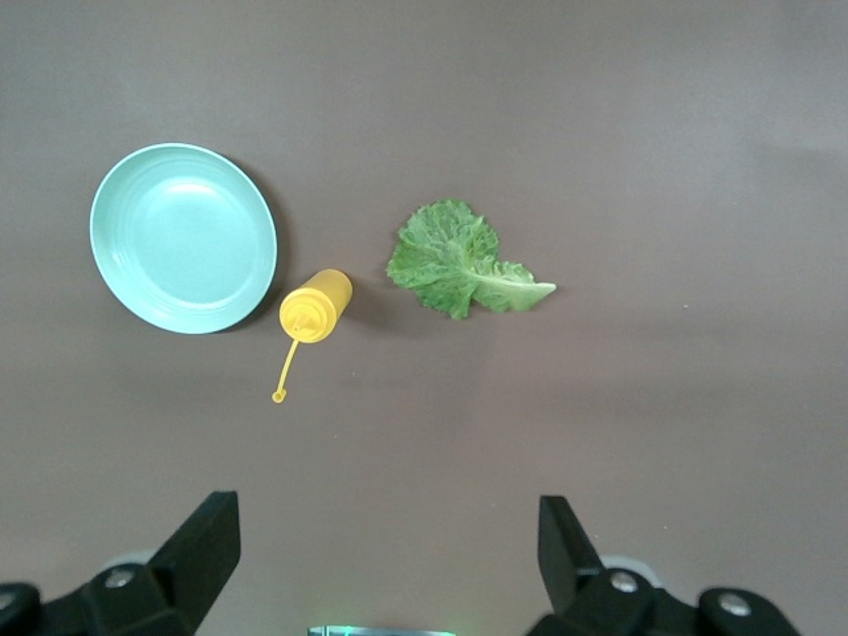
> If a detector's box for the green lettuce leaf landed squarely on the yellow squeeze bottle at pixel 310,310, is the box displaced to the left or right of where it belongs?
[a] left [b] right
[a] left
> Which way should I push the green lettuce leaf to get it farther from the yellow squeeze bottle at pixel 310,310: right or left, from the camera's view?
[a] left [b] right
[b] right
